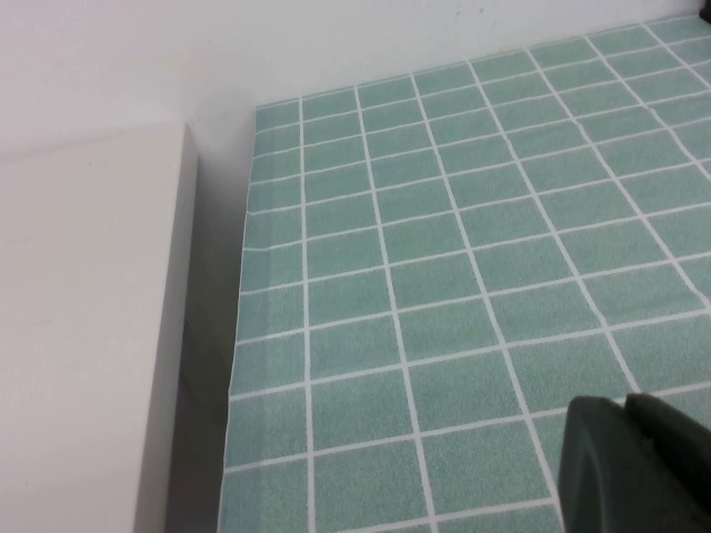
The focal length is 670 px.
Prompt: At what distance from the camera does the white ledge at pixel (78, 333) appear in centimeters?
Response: 39.0

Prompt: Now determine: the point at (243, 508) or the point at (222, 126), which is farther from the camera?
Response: point at (222, 126)

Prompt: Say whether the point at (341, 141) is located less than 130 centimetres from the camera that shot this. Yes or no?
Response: yes

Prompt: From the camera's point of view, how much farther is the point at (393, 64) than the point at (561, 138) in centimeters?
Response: 10.8

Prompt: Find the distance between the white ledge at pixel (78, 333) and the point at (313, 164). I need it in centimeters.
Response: 21.2

